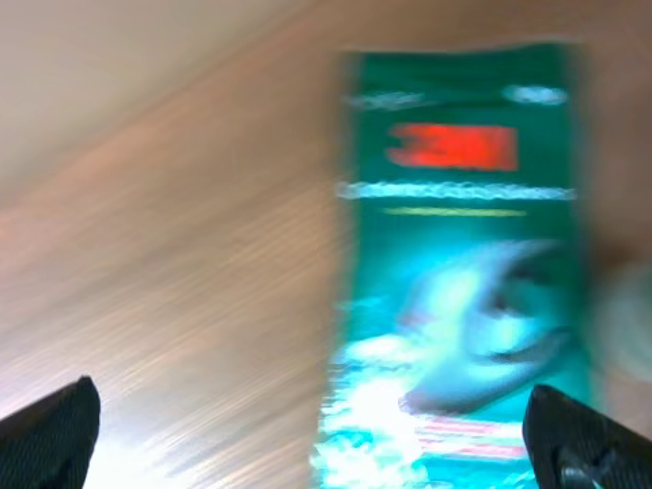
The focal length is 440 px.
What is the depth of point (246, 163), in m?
0.31
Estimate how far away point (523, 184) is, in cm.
25.9
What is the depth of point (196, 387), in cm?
27.1
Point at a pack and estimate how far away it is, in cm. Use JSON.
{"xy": [459, 310], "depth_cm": 24.4}
